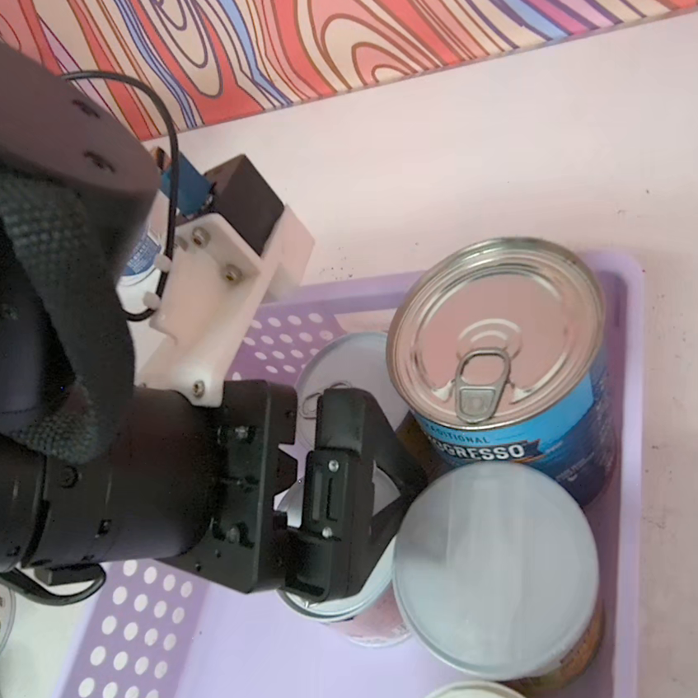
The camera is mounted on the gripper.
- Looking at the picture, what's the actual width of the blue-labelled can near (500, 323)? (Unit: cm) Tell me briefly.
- Around 8.3 cm across.
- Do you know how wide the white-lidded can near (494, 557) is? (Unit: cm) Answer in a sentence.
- I'd say 7.7 cm.
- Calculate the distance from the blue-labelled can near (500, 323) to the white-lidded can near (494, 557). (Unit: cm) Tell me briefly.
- Around 8.8 cm, point to point.
